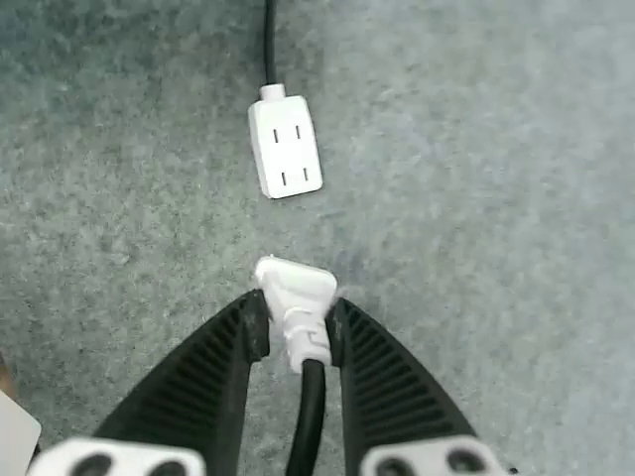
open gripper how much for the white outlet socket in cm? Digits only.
3.6
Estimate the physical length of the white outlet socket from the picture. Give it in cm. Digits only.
6.2
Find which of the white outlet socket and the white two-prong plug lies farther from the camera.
white outlet socket
